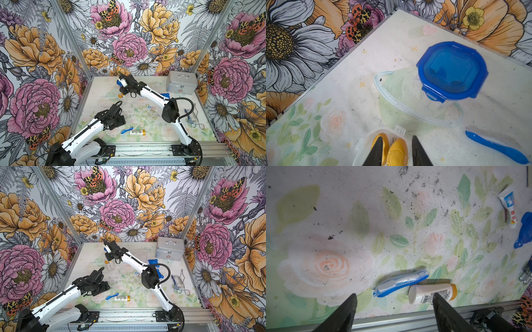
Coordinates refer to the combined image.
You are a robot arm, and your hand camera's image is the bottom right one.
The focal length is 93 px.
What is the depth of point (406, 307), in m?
0.21
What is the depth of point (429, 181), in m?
0.14
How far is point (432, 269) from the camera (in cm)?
20.0
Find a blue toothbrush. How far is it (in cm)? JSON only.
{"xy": [401, 282], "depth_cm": 16.3}
